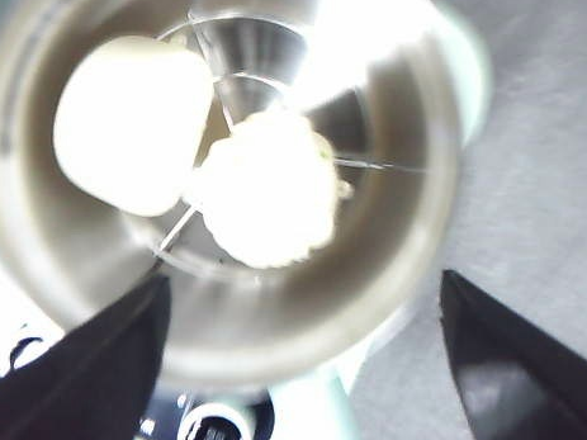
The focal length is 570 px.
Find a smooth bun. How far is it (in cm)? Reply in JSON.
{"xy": [131, 123], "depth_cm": 18.7}
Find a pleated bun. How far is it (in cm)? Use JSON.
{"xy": [265, 185], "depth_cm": 20.2}
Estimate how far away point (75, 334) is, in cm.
9.4
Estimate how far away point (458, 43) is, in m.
0.256
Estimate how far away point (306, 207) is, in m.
0.203
